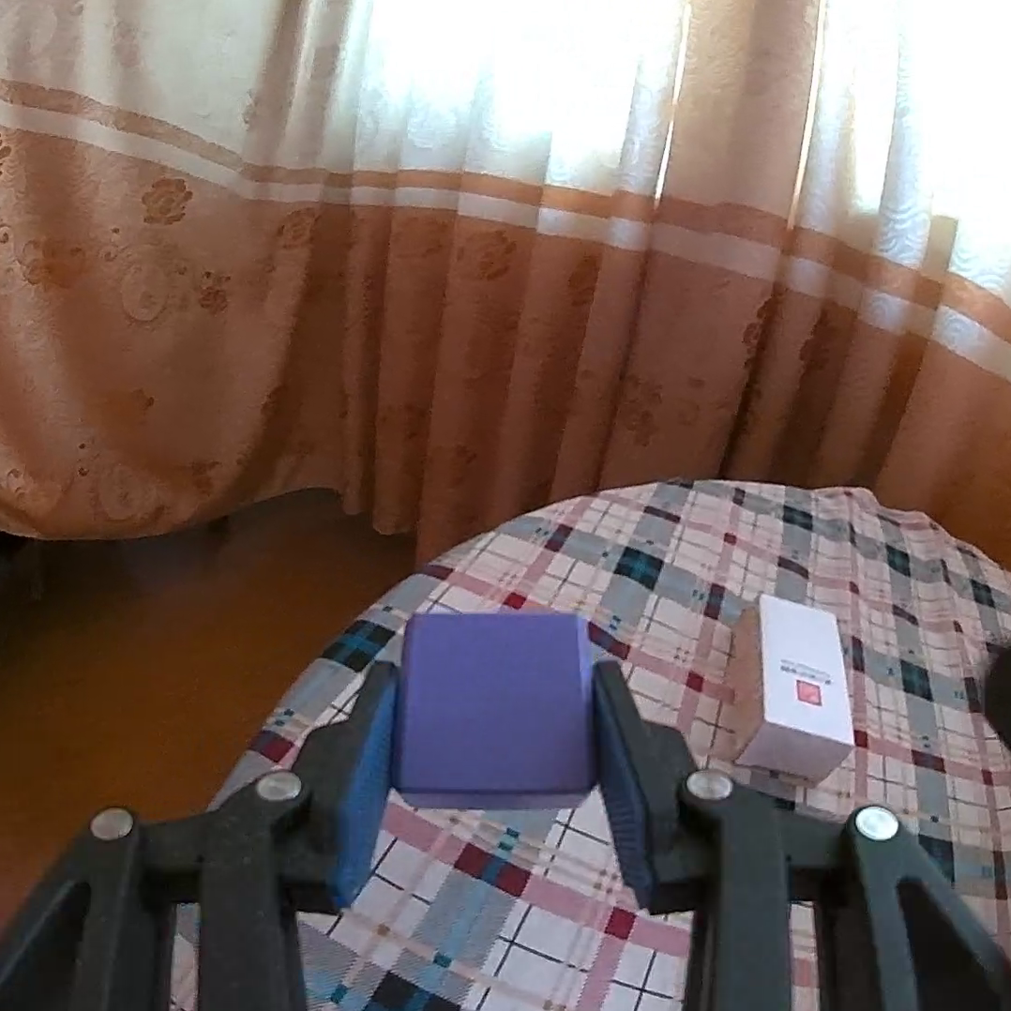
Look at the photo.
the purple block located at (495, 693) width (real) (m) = 0.037
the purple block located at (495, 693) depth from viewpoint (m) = 0.108
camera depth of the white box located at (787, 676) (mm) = 192
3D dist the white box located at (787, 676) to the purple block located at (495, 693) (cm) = 14.1
